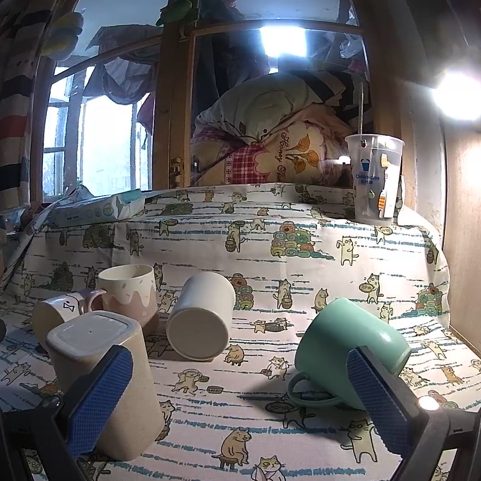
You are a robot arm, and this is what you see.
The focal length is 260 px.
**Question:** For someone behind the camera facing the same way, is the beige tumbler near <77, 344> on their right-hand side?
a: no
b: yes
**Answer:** a

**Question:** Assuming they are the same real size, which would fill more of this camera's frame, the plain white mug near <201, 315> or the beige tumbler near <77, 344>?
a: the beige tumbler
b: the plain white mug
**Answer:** a

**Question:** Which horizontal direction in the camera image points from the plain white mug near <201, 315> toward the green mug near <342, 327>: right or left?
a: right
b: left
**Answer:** a

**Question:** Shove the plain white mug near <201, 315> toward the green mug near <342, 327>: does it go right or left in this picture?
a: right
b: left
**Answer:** a

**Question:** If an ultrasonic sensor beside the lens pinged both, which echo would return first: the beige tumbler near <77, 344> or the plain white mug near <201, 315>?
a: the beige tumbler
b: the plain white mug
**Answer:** a

